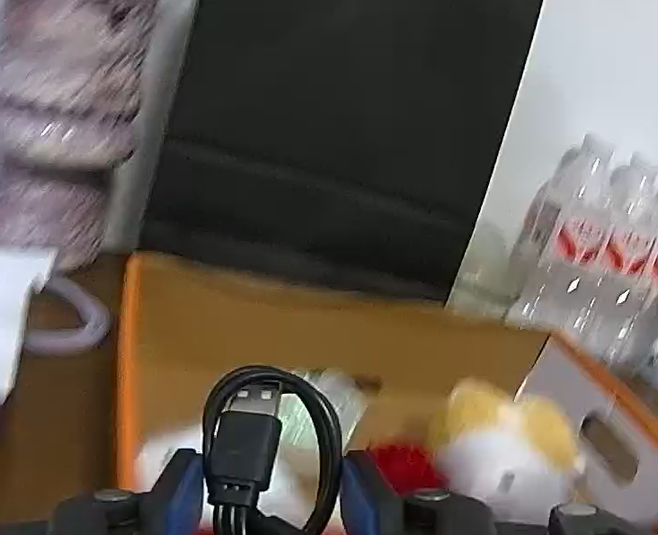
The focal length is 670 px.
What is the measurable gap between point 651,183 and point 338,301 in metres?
0.398

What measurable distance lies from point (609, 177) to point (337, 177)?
0.325m

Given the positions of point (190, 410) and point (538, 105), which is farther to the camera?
point (538, 105)

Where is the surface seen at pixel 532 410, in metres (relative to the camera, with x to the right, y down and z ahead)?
(0.130, 0.089, 0.407)

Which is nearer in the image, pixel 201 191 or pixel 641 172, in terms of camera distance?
pixel 201 191

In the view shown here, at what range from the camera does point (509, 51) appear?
0.497m

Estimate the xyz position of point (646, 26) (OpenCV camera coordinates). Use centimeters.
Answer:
(33.6, -25.4, 61.8)

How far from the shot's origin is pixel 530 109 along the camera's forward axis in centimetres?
63.8

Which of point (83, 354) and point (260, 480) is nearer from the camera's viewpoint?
point (260, 480)

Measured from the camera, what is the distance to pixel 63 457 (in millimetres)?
326

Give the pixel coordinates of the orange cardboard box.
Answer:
(135, 345)

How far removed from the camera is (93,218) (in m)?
0.539

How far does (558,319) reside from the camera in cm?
67.8

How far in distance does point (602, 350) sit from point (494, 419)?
391 mm

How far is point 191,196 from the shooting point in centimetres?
50.9

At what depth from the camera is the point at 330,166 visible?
1.705ft

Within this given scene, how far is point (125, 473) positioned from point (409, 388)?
1.028 feet

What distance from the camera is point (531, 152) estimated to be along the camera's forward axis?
654mm

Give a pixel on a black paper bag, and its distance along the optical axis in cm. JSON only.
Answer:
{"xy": [342, 129], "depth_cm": 51.3}

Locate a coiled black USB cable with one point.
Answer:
(270, 471)
